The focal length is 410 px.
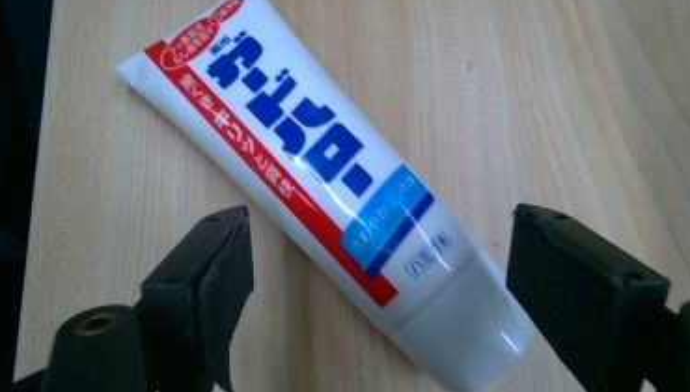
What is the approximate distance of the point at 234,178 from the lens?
0.13 meters

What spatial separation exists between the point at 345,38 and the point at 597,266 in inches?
5.10

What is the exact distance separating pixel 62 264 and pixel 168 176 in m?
0.04

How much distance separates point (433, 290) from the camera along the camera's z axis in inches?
4.27

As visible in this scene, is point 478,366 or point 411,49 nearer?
point 478,366

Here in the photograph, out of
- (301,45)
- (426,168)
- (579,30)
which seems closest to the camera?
(301,45)

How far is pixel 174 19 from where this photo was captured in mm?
157

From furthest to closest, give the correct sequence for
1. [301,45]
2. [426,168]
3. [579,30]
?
[579,30]
[426,168]
[301,45]

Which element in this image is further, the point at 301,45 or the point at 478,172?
the point at 478,172

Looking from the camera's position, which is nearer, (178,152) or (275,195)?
(275,195)

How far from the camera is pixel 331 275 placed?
0.12 metres

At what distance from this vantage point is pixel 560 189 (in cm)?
15.8

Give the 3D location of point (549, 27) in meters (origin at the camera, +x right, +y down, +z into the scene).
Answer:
(0.090, -0.074, 0.178)

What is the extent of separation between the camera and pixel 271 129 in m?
0.12

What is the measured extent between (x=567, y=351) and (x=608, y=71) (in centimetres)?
14.9

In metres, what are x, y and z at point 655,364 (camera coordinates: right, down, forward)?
(0.050, 0.027, 0.064)

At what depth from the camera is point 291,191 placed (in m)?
0.12

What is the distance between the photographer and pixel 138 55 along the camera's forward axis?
0.14 metres

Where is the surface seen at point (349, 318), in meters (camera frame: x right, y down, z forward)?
(0.002, 0.041, 0.137)

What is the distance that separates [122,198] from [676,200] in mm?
212

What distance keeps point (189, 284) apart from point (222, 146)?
0.225ft

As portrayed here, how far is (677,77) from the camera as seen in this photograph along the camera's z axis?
7.04 inches

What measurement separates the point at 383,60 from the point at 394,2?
29 mm
